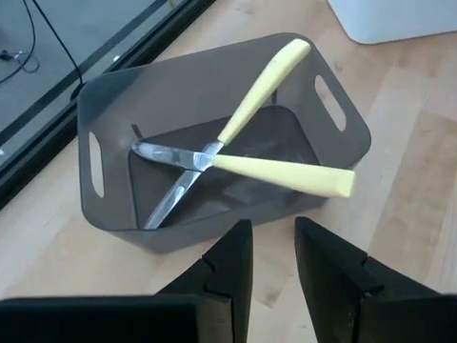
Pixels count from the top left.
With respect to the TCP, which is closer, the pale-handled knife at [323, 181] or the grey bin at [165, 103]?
the pale-handled knife
